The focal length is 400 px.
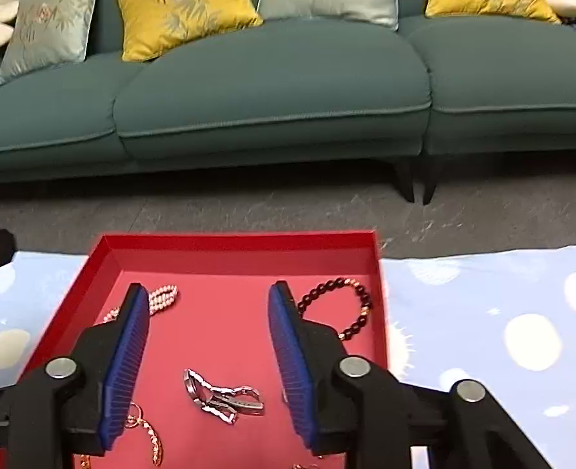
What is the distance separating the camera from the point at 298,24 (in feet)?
3.19

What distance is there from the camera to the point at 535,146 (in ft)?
2.60

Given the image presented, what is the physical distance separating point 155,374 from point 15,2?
65.97 inches

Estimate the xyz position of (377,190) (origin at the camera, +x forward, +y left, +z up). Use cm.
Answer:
(105.7, -24.4, 11.2)

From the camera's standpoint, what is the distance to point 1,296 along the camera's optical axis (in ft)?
1.12

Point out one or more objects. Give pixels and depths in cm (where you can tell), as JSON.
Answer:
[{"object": "shallow red cardboard tray", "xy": [373, 282]}, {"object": "silver wavy clip", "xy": [220, 397], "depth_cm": 25.4}]

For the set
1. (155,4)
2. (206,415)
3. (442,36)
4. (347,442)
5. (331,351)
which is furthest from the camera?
(155,4)

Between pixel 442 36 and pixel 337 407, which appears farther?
pixel 442 36

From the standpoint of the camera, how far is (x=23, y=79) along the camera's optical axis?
1.01 m

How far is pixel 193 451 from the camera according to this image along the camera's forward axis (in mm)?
231

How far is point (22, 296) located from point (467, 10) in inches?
46.70

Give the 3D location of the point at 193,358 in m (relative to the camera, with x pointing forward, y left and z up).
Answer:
(0.289, 0.069, -0.097)

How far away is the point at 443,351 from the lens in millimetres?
272

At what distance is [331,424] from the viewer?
0.07 m

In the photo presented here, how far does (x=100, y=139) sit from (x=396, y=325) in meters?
0.81

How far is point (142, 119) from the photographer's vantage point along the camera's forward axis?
2.658ft

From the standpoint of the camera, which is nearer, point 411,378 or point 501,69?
point 411,378

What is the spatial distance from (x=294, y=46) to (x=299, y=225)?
0.43m
